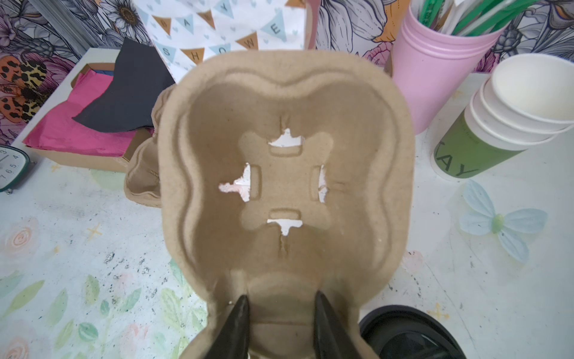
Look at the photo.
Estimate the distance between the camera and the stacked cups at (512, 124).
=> 8 inches.
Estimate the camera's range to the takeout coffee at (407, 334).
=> 6 inches.
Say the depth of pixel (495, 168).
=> 12 inches.
